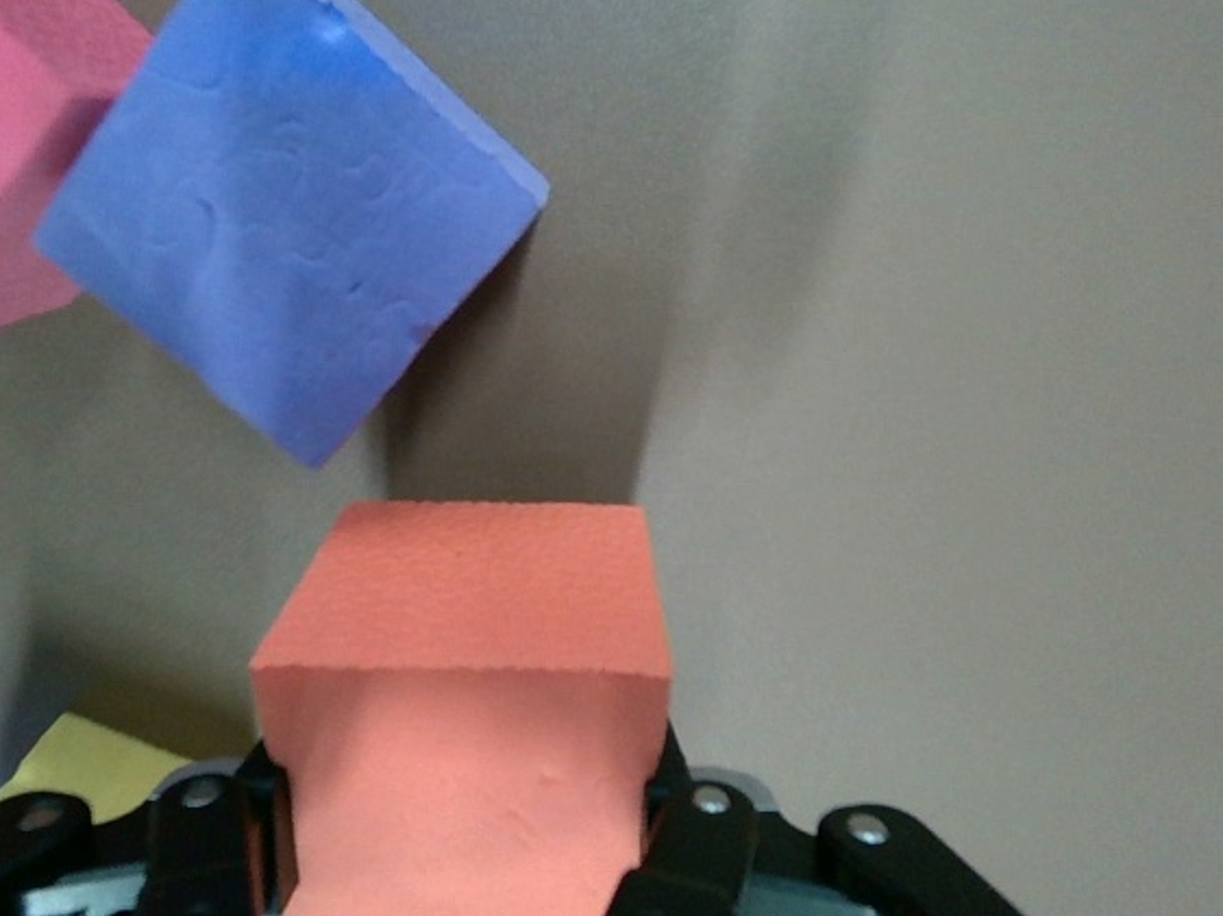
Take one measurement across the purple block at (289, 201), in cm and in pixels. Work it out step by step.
Actual size ≈ 5.7 cm
Endpoints: (136, 77), (440, 324)
Size in pixels = √((440 - 136)² + (324 - 77)²) = 392 px
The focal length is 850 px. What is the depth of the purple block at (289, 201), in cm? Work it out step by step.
Depth = focal length × actual size / size in pixels = 850 × 5.7 / 392 = 12.4 cm
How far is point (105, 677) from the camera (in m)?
0.23
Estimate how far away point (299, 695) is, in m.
0.12
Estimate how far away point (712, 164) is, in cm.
18.1
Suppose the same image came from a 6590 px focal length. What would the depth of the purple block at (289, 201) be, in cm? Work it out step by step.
Depth = focal length × actual size / size in pixels = 6590 × 5.7 / 392 = 95.8 cm
